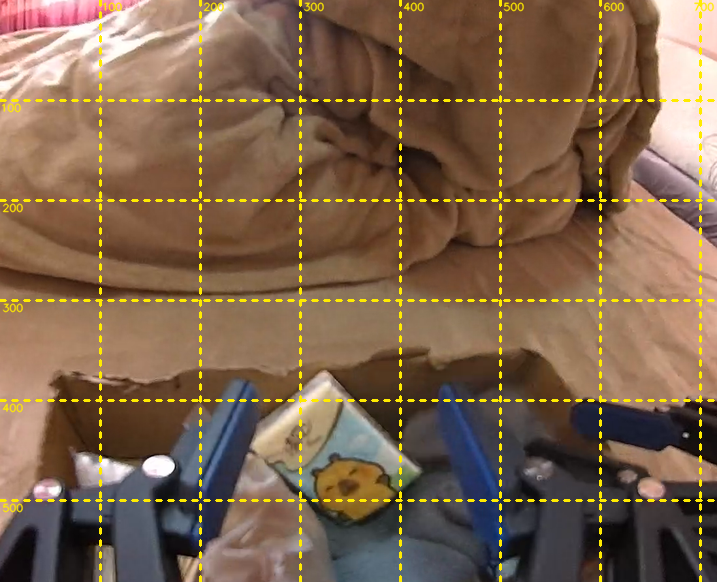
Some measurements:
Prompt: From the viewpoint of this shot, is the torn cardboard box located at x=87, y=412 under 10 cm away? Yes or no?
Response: No

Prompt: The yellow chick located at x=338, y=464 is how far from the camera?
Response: 16 cm

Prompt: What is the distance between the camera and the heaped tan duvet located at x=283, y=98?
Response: 29 cm

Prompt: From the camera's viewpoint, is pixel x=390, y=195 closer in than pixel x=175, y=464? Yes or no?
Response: No

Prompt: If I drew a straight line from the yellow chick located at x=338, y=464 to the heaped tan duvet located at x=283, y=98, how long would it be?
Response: 27 cm

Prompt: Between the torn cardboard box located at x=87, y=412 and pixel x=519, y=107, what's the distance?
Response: 33 cm

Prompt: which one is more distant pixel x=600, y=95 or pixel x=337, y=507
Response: Pixel x=600, y=95

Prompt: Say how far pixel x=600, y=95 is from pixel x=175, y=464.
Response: 39 cm

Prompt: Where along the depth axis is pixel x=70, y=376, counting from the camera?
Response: 14 cm

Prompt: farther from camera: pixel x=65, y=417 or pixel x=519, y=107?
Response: Pixel x=519, y=107

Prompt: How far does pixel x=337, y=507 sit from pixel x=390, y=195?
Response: 27 cm

